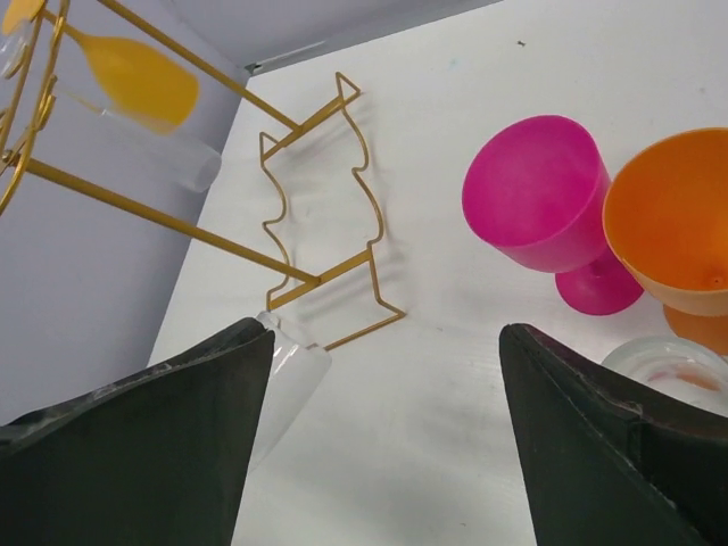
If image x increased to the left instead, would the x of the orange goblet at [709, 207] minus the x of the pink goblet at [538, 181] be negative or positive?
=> negative
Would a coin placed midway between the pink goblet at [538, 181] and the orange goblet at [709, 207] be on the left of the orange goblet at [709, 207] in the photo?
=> yes
